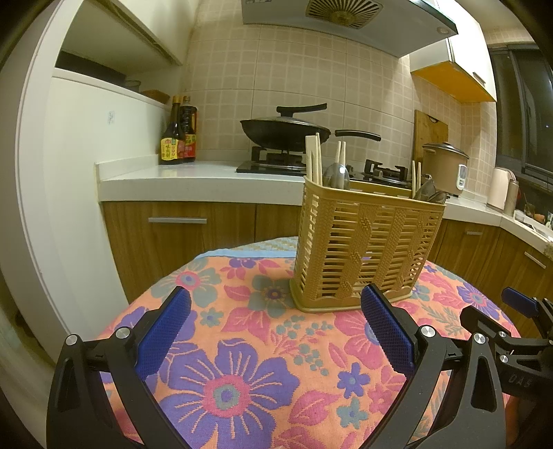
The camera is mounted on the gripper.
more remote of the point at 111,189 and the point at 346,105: the point at 346,105
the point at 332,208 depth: 189 mm
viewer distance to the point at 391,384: 139 mm
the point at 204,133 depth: 894 mm
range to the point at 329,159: 1003 mm
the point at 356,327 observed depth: 214 mm
